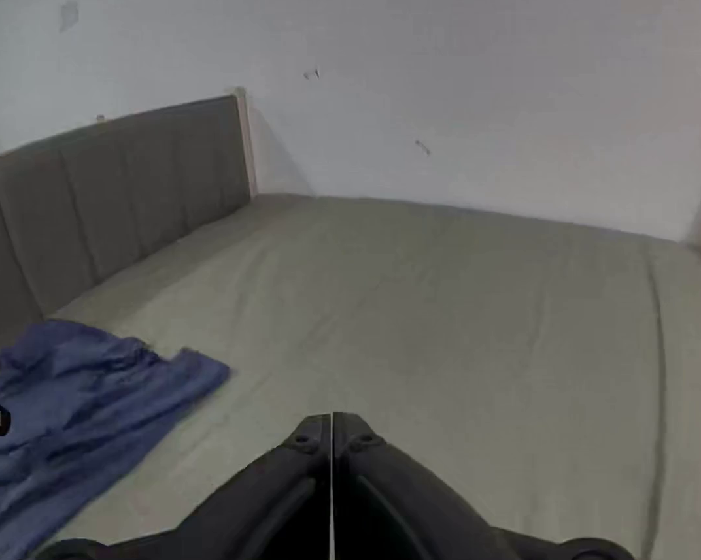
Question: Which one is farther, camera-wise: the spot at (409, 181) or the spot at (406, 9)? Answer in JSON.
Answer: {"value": "spot at (409, 181)"}

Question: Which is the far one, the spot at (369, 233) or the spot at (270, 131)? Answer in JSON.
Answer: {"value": "spot at (270, 131)"}

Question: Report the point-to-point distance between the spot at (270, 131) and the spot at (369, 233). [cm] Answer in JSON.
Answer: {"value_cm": 55.6}

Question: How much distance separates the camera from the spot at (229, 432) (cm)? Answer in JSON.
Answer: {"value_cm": 39.2}

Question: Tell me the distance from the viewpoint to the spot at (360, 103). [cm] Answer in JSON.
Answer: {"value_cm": 98.8}

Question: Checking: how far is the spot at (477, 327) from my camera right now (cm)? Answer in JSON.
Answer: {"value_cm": 54.4}

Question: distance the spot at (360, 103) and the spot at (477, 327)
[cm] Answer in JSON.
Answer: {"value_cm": 74.6}

